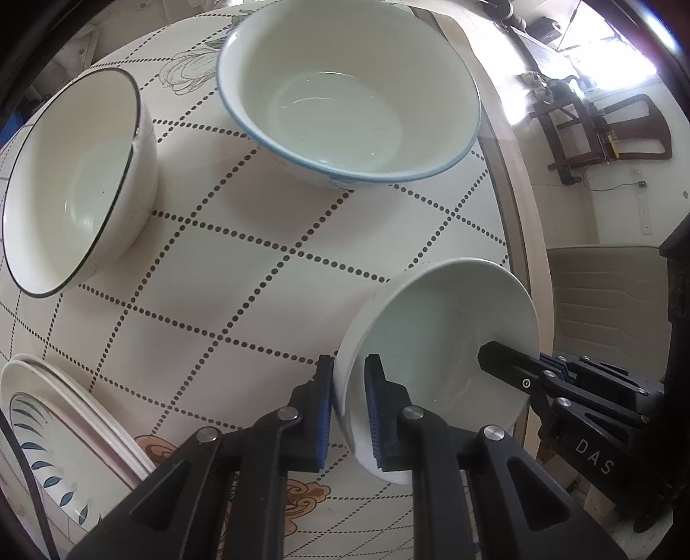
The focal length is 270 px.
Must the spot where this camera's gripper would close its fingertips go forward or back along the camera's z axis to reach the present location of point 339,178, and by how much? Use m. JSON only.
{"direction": "back", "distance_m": 0.045}

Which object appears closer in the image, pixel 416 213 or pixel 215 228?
pixel 215 228

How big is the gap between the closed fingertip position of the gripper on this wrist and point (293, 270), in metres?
0.06

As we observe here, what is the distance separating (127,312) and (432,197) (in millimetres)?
209

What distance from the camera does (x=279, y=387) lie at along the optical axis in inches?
5.89

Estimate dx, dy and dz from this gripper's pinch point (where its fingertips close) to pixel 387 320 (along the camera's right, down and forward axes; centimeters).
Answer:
(2.2, -2.0, 1.0)

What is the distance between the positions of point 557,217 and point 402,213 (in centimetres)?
157.1

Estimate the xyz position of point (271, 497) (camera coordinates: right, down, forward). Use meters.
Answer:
(-0.017, 0.046, 0.045)

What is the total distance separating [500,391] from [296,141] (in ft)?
0.64

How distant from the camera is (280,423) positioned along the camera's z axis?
0.07 meters

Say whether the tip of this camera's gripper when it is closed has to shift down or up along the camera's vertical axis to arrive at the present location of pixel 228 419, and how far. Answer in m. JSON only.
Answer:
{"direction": "down", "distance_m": 0.046}

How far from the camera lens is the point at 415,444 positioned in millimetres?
67

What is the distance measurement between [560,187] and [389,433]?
1.79 metres

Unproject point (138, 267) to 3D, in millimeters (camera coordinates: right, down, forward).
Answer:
(-124, -15, 122)

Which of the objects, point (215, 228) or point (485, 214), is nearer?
point (215, 228)

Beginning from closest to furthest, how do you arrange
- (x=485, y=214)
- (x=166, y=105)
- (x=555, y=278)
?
(x=166, y=105) < (x=485, y=214) < (x=555, y=278)

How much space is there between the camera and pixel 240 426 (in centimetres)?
14.6

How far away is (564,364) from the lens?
0.11m

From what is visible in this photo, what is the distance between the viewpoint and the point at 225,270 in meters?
0.14

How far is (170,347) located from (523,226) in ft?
0.90

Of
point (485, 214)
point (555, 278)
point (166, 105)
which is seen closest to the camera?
point (166, 105)

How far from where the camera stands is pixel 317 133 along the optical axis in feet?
0.45

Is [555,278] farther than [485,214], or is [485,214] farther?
[555,278]

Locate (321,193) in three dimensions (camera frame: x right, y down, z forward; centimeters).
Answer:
(-1.4, -5.7, 14.3)

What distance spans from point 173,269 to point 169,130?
91mm

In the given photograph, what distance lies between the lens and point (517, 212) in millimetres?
179

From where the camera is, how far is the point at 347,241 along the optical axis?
0.492ft
